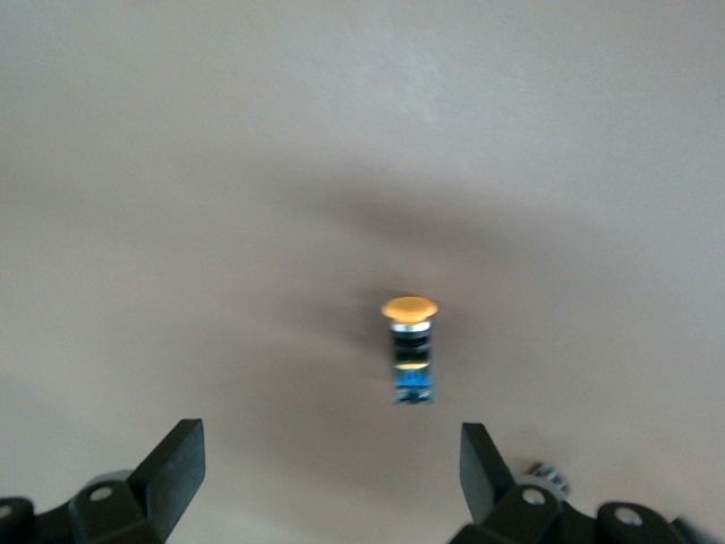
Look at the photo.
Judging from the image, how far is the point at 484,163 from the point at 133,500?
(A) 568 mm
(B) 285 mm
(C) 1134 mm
(B)
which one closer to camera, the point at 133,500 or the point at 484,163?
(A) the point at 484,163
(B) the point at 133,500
(B)
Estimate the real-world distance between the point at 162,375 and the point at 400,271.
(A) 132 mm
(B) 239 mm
(B)
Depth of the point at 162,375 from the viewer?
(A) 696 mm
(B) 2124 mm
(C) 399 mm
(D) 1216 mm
(C)
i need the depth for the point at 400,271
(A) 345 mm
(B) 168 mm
(A)
